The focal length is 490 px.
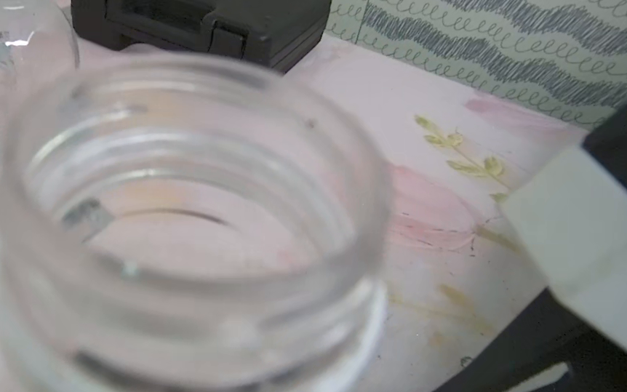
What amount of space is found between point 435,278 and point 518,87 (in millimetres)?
391

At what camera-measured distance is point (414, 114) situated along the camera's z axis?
53.0 centimetres

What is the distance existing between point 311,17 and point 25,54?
0.359 metres

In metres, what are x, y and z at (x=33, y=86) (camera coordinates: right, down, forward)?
(-0.138, -0.052, 0.217)

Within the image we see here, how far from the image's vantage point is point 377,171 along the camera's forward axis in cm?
43.4

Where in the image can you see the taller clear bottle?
(192, 246)

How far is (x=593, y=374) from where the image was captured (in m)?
0.197

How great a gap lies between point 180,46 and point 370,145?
7.76 inches

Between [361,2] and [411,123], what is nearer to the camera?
[411,123]

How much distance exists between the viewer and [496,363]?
0.627ft

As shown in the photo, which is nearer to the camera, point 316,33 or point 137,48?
point 137,48

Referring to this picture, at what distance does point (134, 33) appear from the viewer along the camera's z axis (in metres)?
0.470

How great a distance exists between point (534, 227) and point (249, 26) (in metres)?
0.371

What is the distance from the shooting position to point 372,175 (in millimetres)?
425

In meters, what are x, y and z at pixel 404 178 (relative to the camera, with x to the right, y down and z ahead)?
(0.066, -0.013, 0.438)

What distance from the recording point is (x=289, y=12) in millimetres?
491

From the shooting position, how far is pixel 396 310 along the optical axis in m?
0.324
